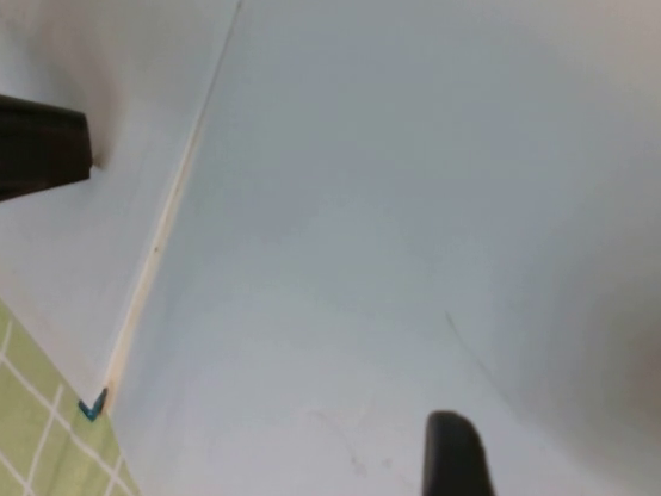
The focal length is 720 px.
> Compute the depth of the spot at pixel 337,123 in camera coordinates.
About 20.9 cm.
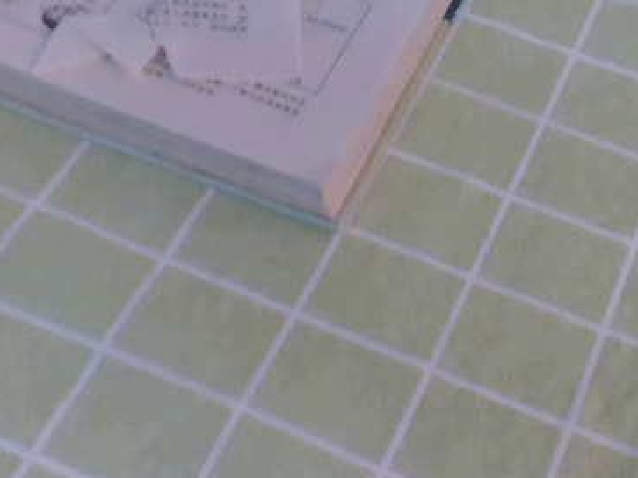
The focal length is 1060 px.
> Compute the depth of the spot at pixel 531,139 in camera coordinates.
About 40.1 cm.
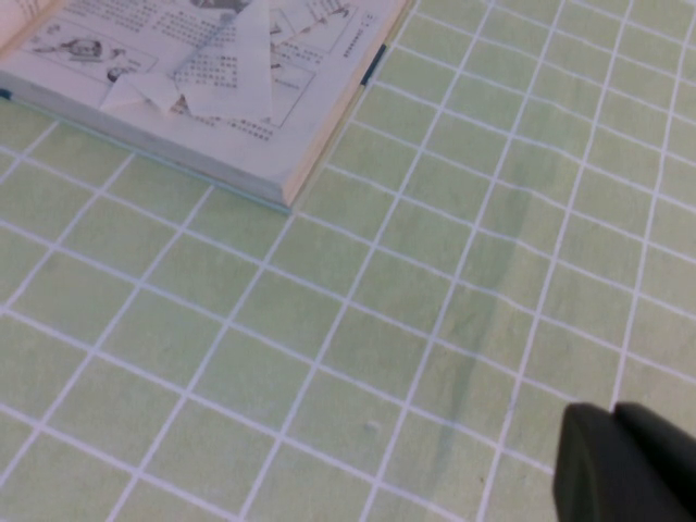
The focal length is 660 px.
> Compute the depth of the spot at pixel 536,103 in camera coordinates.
About 44.1 cm.
